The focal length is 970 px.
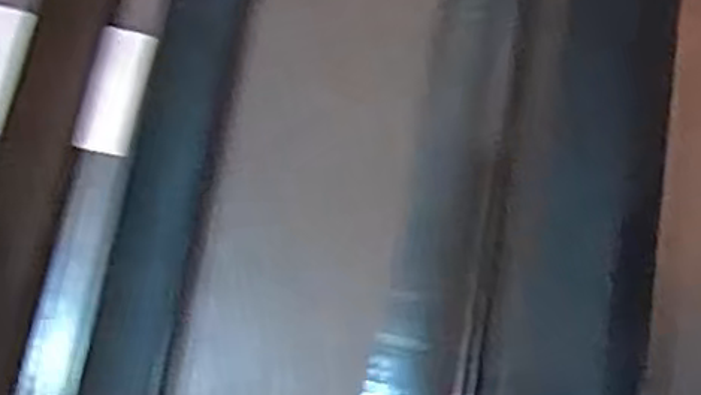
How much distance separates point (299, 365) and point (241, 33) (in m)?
0.17

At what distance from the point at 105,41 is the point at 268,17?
82mm

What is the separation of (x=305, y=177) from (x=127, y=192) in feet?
0.28

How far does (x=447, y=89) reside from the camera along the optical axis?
490 millimetres

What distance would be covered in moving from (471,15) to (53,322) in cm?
25.1

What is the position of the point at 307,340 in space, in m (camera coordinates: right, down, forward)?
(-0.020, 0.067, 0.452)

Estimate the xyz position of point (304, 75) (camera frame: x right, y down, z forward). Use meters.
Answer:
(-0.024, -0.060, 0.487)

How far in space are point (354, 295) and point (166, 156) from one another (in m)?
0.11

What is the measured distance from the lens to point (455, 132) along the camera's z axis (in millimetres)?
486

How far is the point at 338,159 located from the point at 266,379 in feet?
0.37

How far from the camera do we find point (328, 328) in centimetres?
45.5

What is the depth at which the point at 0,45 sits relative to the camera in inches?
18.22

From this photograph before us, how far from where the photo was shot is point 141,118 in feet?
1.51

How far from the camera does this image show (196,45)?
48.2 centimetres

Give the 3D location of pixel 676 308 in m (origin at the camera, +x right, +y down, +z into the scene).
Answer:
(0.160, 0.056, 0.496)

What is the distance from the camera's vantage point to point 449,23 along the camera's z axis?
0.50 m

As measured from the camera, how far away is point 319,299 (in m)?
0.46

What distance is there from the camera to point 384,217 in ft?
1.56
